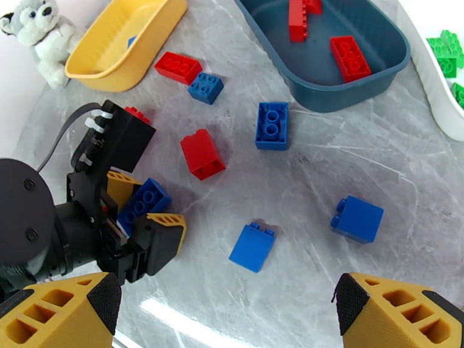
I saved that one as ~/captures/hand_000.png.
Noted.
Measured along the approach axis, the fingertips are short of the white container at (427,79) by 7.4 inches.
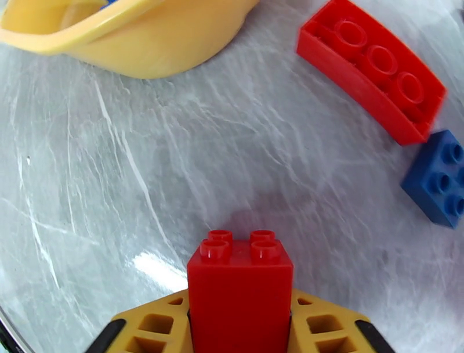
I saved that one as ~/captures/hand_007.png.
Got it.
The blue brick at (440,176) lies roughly 3.8 inches from the fingertips.
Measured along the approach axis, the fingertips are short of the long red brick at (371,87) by 1.0 inches.
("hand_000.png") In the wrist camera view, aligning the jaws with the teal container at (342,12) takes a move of 6.8 inches to the right and 5.7 inches up.
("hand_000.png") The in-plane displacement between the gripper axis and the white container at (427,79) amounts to 9.6 inches to the right and 2.8 inches up.
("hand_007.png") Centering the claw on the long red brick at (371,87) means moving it 1.8 inches to the right and 3.1 inches up.
